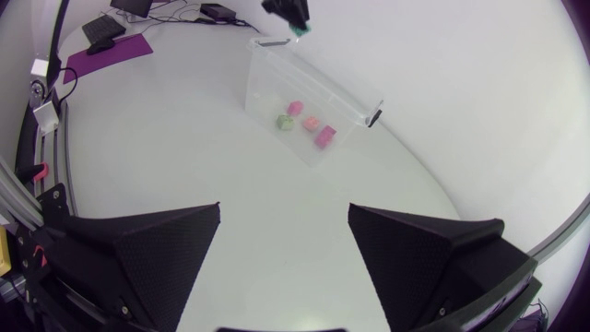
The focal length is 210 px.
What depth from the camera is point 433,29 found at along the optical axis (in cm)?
45.1

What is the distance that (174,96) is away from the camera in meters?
0.456

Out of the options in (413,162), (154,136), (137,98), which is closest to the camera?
(154,136)

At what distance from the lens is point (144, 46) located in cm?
56.6

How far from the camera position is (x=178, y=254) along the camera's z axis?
64mm

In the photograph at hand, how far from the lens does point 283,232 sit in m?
0.340

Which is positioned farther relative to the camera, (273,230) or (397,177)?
(397,177)

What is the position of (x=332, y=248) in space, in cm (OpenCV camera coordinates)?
(8.3, 16.9, 34.8)

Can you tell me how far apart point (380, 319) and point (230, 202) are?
0.358m

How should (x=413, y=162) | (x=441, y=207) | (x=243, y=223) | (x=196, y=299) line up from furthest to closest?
(x=413, y=162) > (x=441, y=207) > (x=243, y=223) > (x=196, y=299)

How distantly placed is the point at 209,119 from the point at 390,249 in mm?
452

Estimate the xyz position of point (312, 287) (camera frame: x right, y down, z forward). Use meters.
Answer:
(0.041, 0.213, 0.290)

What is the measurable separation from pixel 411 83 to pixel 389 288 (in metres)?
0.718

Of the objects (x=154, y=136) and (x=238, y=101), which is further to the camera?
(x=238, y=101)

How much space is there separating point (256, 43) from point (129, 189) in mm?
366

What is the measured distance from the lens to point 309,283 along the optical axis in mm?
293

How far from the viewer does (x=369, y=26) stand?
23.66 inches

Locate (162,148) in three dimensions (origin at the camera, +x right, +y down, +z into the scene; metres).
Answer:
(-0.240, -0.013, 0.357)

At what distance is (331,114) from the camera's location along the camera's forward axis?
364mm

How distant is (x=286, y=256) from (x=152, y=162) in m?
0.290

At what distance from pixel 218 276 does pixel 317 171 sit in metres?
0.294

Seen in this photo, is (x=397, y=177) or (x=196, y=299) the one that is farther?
(x=397, y=177)

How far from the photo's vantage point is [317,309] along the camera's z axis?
0.266 metres
